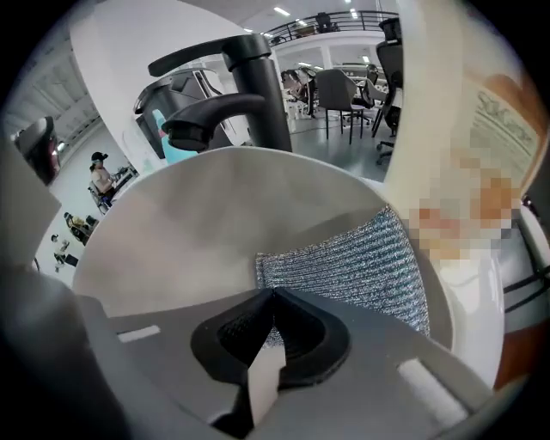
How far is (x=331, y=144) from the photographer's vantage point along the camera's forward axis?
1370mm

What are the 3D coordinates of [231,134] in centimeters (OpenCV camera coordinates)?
(-39.9, -82.0, 103.3)

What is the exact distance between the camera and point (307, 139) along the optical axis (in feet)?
5.274

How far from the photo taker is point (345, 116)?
76.39 inches

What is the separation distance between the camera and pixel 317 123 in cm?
211.5

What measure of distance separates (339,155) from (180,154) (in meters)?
1.386

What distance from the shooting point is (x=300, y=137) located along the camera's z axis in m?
1.700

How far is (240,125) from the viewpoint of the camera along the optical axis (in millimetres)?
1094

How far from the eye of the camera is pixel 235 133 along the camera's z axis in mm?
1071

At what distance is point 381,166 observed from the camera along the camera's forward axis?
944 mm

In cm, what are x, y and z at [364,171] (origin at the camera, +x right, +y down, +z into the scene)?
(77.3, -44.4, 94.2)

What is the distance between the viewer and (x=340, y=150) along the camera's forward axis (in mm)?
1232

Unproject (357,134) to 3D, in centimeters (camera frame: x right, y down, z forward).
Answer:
(120.2, -128.3, 147.4)
